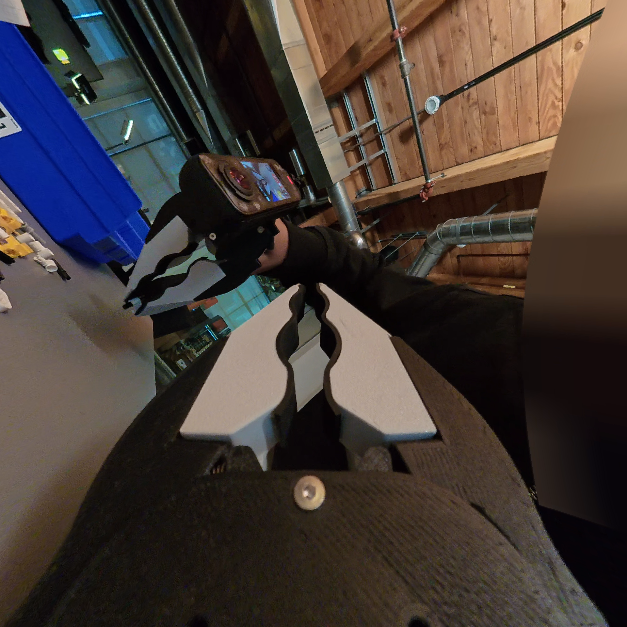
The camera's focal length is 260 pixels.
Q1. Checking: how far is the surface at (269, 89) from the surface at (9, 415)? A rough figure will do.
A1. 450 cm.

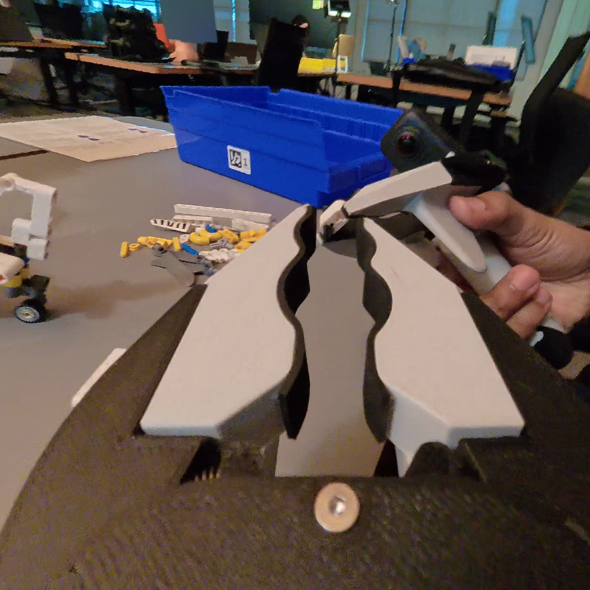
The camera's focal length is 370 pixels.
Q2. Checking: how far is the surface at (35, 555) from the surface at (143, 210)? A rough figure will do.
A2. 39 cm.

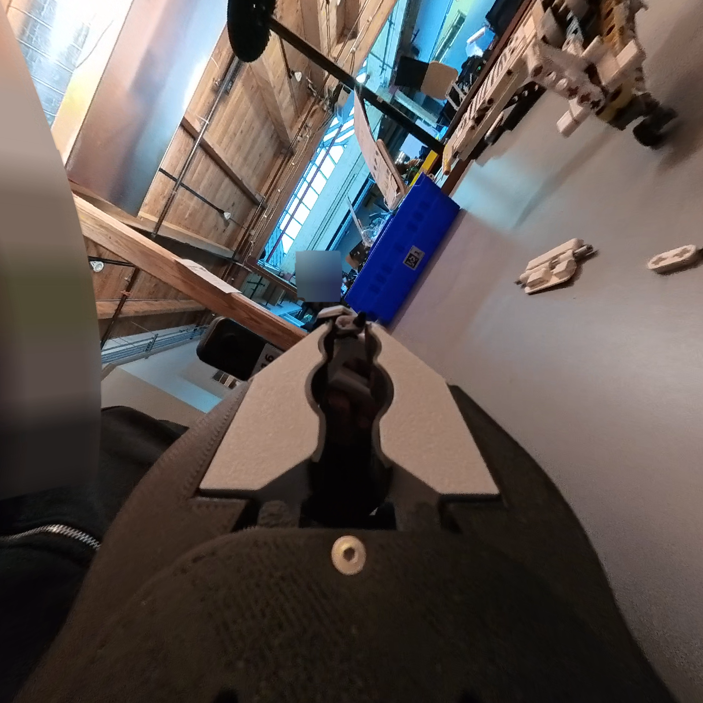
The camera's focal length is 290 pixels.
Q3. Checking: how far is the surface at (300, 63) from the surface at (95, 550)? A rough figure will do.
A3. 677 cm.

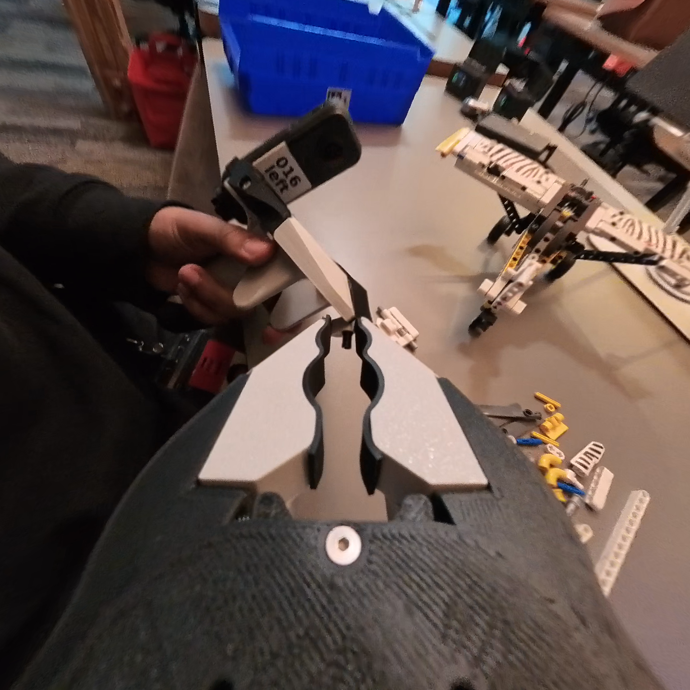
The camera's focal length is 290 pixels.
Q4. Checking: how far is the surface at (228, 363) from the surface at (141, 0)? A rough figure will do.
A4. 395 cm.

